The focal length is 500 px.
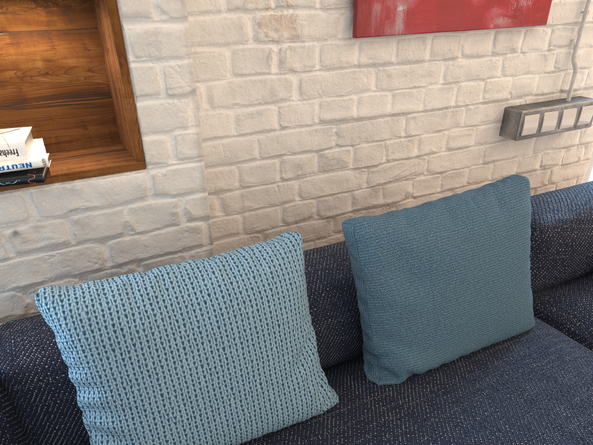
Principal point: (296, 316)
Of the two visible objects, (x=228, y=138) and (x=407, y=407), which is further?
(x=228, y=138)

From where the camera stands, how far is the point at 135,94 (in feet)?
3.51

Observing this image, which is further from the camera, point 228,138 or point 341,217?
point 341,217

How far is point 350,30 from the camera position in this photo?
55.0 inches

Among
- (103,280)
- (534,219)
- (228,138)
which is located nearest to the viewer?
(103,280)

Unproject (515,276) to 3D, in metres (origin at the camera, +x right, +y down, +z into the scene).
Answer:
(0.56, -0.10, 1.28)

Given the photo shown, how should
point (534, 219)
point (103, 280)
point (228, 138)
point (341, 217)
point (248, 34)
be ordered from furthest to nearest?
1. point (341, 217)
2. point (534, 219)
3. point (228, 138)
4. point (248, 34)
5. point (103, 280)

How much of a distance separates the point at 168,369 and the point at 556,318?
1199mm

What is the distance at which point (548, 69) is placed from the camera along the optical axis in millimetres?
1806

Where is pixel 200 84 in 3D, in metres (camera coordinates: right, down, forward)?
(-0.25, -0.59, 1.28)

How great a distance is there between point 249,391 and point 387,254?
1.41 feet

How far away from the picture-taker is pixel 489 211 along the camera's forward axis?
1.21 metres

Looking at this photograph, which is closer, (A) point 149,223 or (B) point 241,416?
(B) point 241,416

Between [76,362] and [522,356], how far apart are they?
41.8 inches

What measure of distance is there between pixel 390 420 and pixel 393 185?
93 cm

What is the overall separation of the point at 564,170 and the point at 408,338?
4.71 ft

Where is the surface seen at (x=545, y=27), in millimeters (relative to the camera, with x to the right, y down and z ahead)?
(840, -976, 1705)

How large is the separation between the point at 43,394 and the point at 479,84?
5.29 ft

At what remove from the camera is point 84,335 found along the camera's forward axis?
88 centimetres

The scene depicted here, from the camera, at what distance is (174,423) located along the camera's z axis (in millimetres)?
955

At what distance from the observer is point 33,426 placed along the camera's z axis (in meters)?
1.05

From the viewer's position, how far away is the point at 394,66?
1514 millimetres

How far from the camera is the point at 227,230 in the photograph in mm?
1526
